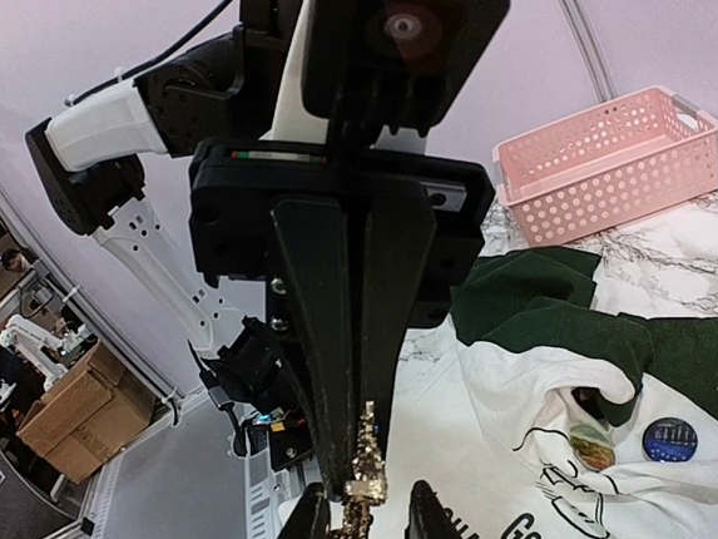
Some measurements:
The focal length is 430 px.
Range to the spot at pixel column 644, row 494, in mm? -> 213
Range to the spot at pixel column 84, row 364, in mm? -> 695
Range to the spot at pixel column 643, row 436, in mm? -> 250
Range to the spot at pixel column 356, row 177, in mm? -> 125
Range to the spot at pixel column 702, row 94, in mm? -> 487
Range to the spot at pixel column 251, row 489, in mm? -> 467
